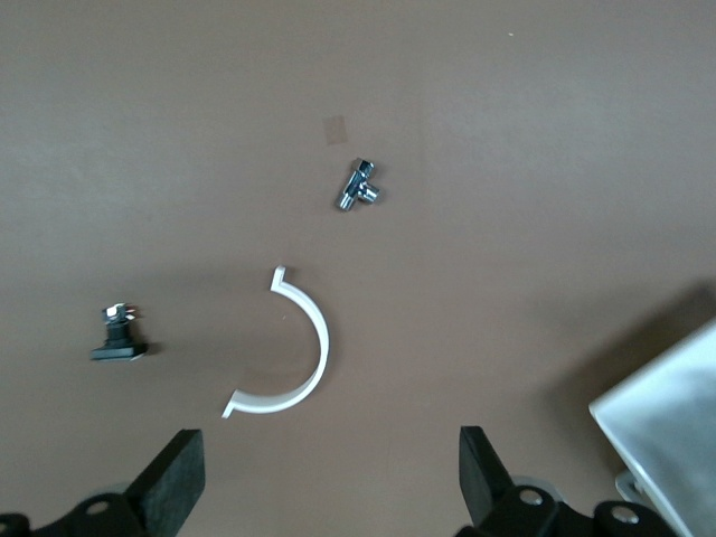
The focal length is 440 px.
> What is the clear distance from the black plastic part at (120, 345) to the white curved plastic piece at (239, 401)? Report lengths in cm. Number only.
11
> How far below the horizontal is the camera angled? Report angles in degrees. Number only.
80
